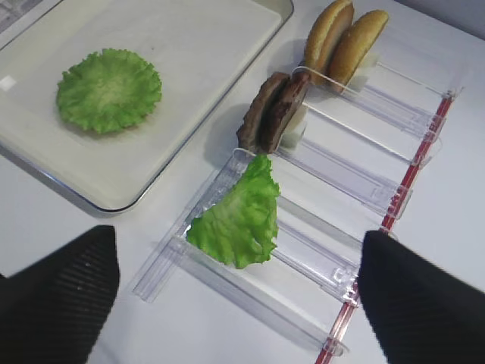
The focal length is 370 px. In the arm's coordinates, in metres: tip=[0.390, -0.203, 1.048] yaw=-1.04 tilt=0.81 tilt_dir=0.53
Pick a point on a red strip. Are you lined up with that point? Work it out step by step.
Red strip: at (341, 324)
Where the gripper would land if lowered straight down: (241, 306)
Gap right in the picture ≈ 0.091 m
Gap up in the picture ≈ -0.014 m
Picture right, in the arm's axes = (cos(yaw), sin(yaw)) = (cos(-1.04), sin(-1.04)) = (0.506, -0.862)
Picture up, in the arm's axes = (-sin(yaw), cos(yaw)) = (0.862, 0.506)
Move = gap right × picture right + gap up × picture up = 0.091 × (0.506, -0.862) + (-0.014) × (0.862, 0.506) = (0.034, -0.086) m
Target = tip + move = (0.390, -0.203) + (0.034, -0.086) = (0.424, -0.289) m
Distance to move = √(0.034² + (-0.086)²) = 0.092 m
Lined up (within 0.02 m)? 0.092 ≥ 0.02, so no
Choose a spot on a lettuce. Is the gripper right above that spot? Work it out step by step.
Lettuce: at (236, 230)
Where the gripper would land if lowered straight down: (241, 306)
Gap right in the picture ≈ -0.005 m
Gap up in the picture ≈ 0.059 m
Picture right, in the arm's axes = (cos(yaw), sin(yaw)) = (cos(-1.04), sin(-1.04)) = (0.506, -0.862)
Picture up, in the arm's axes = (-sin(yaw), cos(yaw)) = (0.862, 0.506)
Move = gap right × picture right + gap up × picture up = -0.005 × (0.506, -0.862) + 0.059 × (0.862, 0.506) = (0.048, 0.034) m
Target = tip + move = (0.390, -0.203) + (0.048, 0.034) = (0.438, -0.169) m
Distance to move = √(0.048² + 0.034²) = 0.059 m
Lined up (within 0.02 m)? 0.059 ≥ 0.02, so no
